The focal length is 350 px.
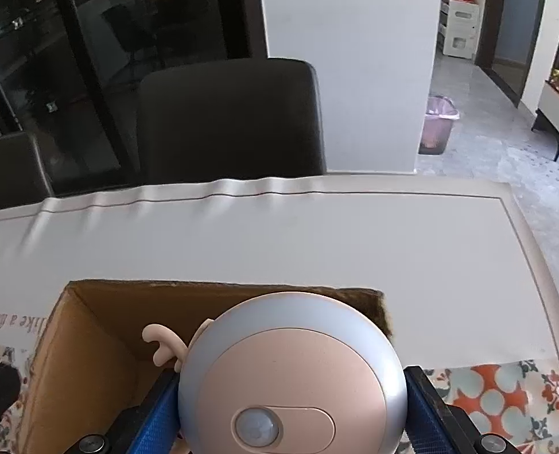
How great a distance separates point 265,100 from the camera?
0.624m

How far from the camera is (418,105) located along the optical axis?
127.3cm

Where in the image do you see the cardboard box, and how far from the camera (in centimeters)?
(86, 374), 24.3 centimeters

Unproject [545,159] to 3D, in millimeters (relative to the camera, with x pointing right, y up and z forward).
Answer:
(1629, 490, 1722)

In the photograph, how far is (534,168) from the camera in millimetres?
1665

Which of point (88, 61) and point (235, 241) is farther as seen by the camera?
point (88, 61)

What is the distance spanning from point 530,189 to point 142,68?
1.960 metres

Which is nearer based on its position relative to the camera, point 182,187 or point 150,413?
point 150,413

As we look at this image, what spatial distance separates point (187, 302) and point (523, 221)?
18.63 inches

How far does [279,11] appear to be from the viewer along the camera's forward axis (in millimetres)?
1048

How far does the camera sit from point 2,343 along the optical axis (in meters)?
0.374

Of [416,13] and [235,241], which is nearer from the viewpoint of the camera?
[235,241]

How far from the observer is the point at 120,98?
1.414 m

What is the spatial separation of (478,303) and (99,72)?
1.589 metres

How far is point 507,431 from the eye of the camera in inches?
9.83

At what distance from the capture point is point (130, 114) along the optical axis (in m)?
1.481

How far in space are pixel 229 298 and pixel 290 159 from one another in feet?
1.554

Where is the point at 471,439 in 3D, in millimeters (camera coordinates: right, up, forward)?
(46, -49, 63)
